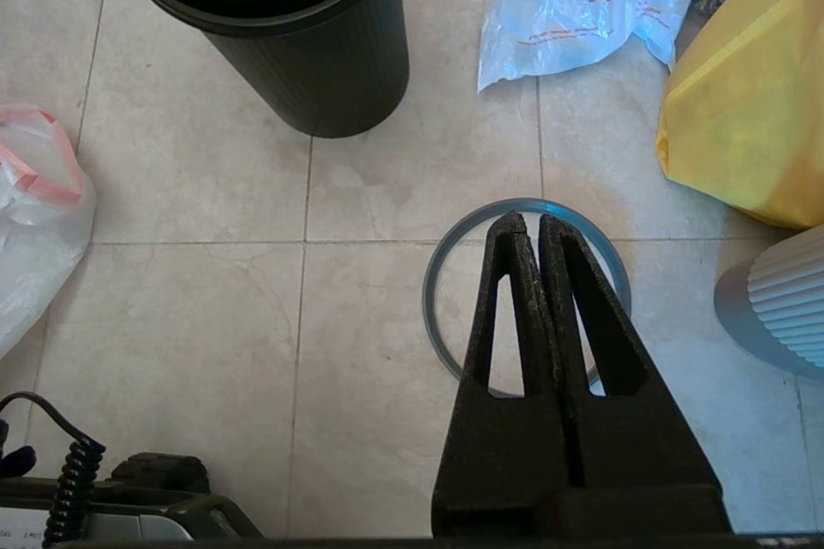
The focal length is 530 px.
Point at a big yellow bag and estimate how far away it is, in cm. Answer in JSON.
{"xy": [757, 117], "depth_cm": 54.8}
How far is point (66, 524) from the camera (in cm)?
35.8
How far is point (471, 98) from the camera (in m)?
0.727
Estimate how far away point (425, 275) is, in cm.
66.7
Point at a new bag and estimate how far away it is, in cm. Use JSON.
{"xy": [574, 9], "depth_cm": 66.7}
